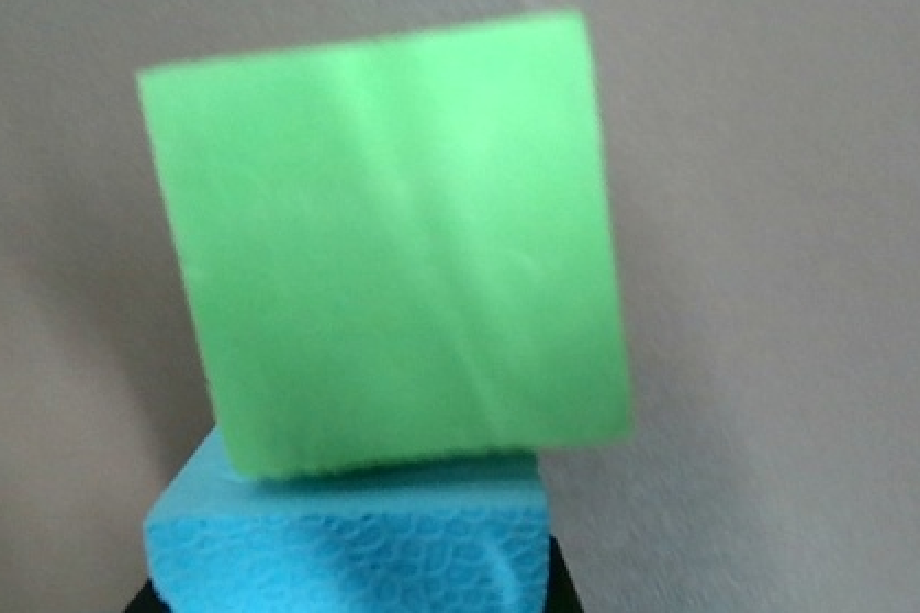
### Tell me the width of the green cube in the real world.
0.059m

